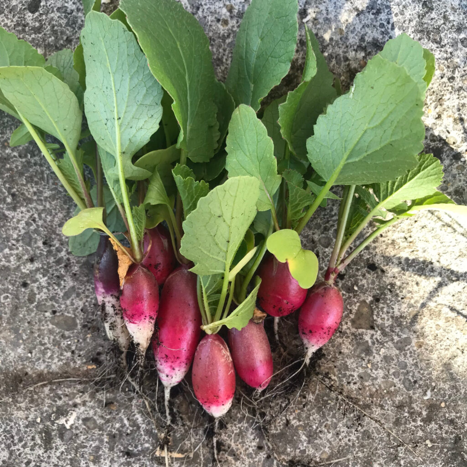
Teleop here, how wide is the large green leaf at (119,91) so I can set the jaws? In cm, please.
3.3 cm
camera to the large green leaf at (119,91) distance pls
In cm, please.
24.1 cm
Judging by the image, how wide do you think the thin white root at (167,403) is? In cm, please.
0.2 cm
